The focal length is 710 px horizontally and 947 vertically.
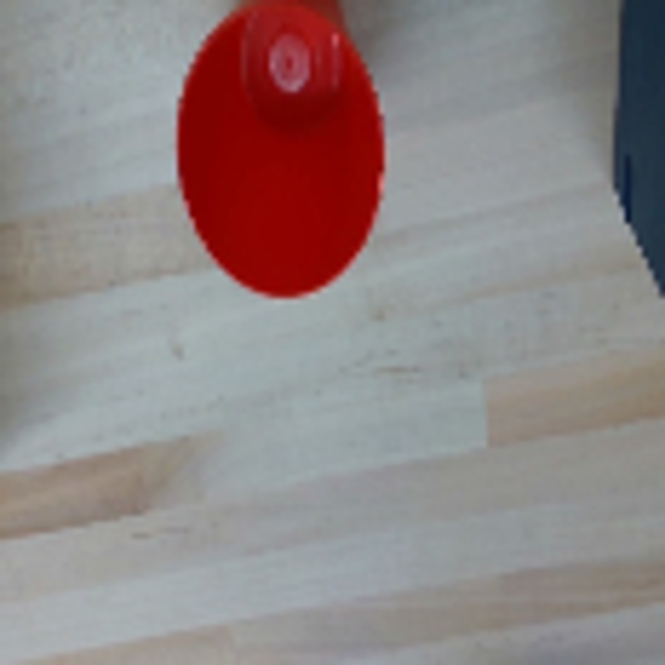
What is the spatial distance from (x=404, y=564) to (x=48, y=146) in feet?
0.86

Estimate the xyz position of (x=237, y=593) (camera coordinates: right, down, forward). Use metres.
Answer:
(-0.058, 0.119, 0.434)

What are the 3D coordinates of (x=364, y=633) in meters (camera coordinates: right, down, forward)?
(0.020, 0.141, 0.447)

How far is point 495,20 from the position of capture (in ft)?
1.03

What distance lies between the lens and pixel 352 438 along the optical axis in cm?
39.4

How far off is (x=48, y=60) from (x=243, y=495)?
199 millimetres

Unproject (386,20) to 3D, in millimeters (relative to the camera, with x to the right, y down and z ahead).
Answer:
(24, -104, 314)

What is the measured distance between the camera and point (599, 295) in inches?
14.27

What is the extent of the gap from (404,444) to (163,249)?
0.501ft

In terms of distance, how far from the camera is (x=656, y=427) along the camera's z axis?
392 millimetres

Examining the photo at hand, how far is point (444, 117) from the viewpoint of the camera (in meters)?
0.33

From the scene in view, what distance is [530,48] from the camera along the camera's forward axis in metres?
0.32

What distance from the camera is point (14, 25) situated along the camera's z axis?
316 mm

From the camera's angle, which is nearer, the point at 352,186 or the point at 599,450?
the point at 352,186

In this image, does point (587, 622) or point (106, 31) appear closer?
point (106, 31)

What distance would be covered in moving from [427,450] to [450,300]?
0.230ft

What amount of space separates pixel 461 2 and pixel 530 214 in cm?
8.4

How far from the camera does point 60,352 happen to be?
0.37m

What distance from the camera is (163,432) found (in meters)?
0.39

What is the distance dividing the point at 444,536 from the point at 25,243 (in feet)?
0.85
